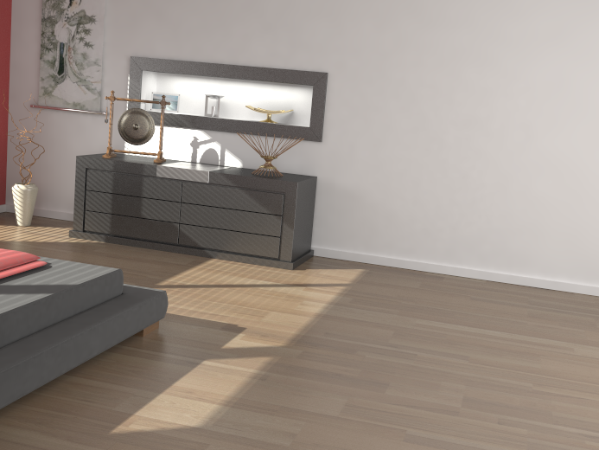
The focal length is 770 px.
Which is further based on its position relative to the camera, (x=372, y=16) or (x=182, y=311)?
(x=372, y=16)

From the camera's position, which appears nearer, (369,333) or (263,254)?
(369,333)

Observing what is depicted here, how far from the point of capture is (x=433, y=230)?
5.54m

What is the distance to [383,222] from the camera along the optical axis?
5.64 meters

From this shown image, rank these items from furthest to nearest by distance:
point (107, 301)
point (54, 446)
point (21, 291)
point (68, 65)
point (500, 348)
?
point (68, 65) → point (500, 348) → point (107, 301) → point (21, 291) → point (54, 446)

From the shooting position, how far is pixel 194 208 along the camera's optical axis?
17.9 feet

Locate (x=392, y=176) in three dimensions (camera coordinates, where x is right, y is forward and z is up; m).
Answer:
(0.68, 5.58, 0.36)

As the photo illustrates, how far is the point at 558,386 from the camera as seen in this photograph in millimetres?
3445

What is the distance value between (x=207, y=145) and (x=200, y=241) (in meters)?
0.88

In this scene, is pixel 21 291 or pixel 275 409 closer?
pixel 275 409

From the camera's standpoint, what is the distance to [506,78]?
525 centimetres

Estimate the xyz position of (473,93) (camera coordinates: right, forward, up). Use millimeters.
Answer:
(1222, 5332, 921)

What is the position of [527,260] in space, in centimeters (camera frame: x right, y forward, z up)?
(162, 538, -25)

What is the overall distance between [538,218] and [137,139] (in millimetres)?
2972

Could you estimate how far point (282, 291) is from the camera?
4705 millimetres

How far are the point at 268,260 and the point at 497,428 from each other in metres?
2.63

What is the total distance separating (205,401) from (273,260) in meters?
2.38

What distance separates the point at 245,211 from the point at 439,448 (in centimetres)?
289

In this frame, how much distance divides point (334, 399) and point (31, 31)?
453 cm

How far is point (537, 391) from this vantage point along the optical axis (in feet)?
11.0

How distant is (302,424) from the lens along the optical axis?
2.84 meters

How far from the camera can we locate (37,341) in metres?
2.94

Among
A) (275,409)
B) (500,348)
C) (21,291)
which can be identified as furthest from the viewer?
(500,348)
